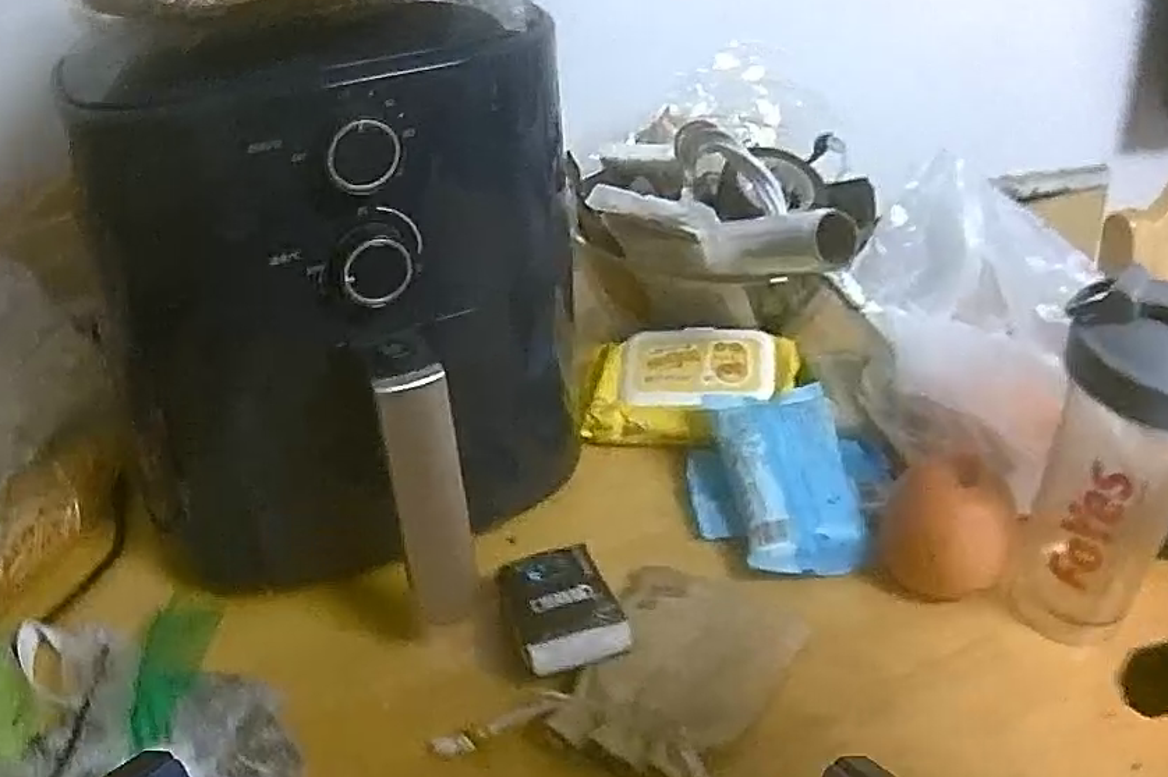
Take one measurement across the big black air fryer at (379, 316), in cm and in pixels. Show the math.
Physical size ~ 21.9 cm
Edges: (120, 349), (568, 293)
Size in pixels = sqrt((568 - 120)**2 + (349 - 293)**2) = 451 px
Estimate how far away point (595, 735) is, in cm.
43.6
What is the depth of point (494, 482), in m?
0.536
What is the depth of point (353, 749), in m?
0.459
